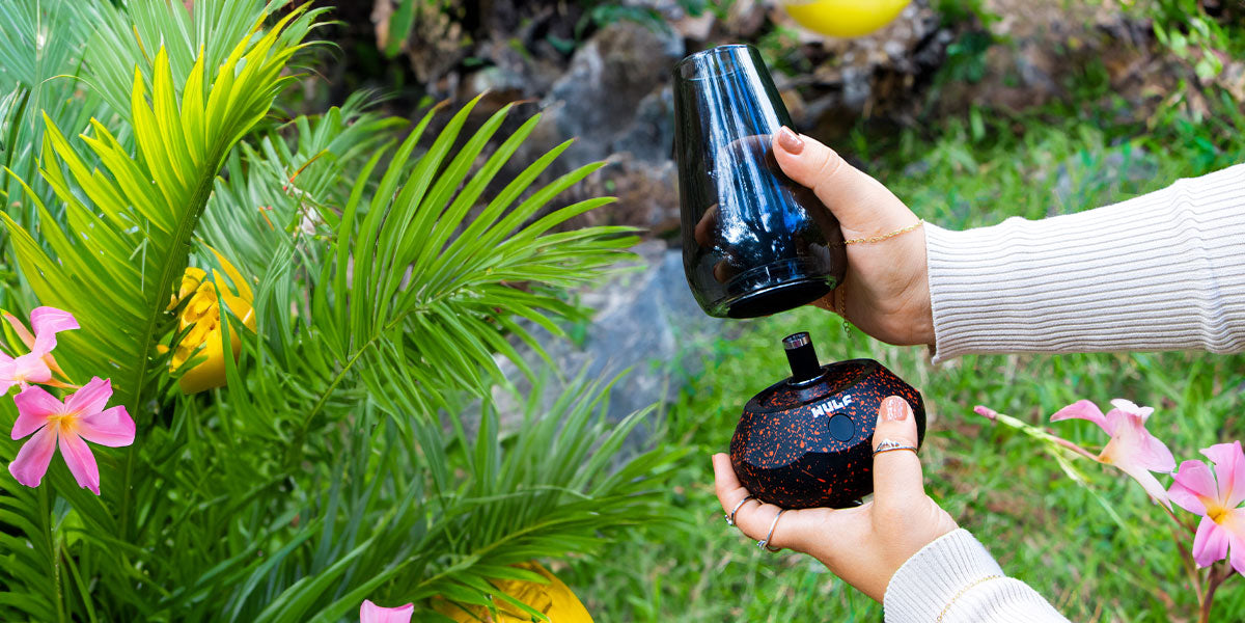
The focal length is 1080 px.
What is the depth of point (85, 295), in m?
0.583
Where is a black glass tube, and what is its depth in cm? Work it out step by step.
Location: (745, 192)
Endpoints: (708, 50), (777, 312)
Apparent span = √((777 − 708)² + (312 − 50)²) = 271 px
Real span ≈ 15.6 cm
Depth = focal length × real span / apparent span = 1080 × 15.6 / 271 = 62.2 cm
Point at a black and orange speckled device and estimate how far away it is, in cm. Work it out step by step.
Location: (815, 430)
Endpoints: (751, 492), (883, 368)
Apparent span = √((883 − 751)² + (492 − 368)²) = 181 px
Real span ≈ 10.3 cm
Depth = focal length × real span / apparent span = 1080 × 10.3 / 181 = 61.5 cm
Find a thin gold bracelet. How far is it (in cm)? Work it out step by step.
Location: (885, 235)
Endpoints: (845, 245), (923, 223)
Apparent span = √((923 − 845)² + (245 − 223)²) = 81 px
Real span ≈ 5.5 cm
Depth = focal length × real span / apparent span = 1080 × 5.5 / 81 = 73.3 cm
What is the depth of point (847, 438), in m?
0.603
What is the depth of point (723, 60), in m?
0.625
